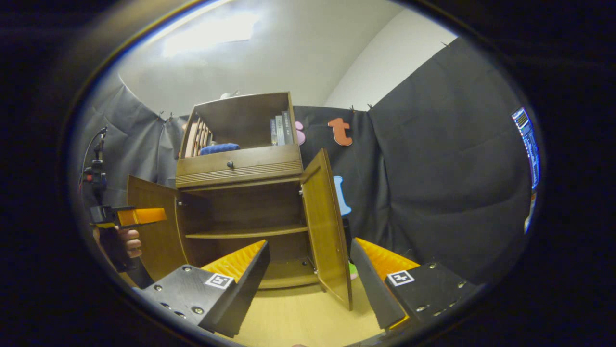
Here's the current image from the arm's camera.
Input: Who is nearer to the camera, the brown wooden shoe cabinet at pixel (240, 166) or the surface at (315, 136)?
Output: The brown wooden shoe cabinet at pixel (240, 166), I think.
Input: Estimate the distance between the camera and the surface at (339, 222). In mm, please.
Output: I'd say 302mm.
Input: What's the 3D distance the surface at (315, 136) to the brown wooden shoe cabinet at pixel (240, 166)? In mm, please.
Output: Looks like 716mm.
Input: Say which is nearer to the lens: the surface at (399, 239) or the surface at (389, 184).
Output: The surface at (399, 239), by the look of it.
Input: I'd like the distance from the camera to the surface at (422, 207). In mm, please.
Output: Its depth is about 793mm.
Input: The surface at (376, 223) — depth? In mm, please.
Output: Around 1002mm.
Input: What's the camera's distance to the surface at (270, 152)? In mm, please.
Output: Estimated at 602mm.
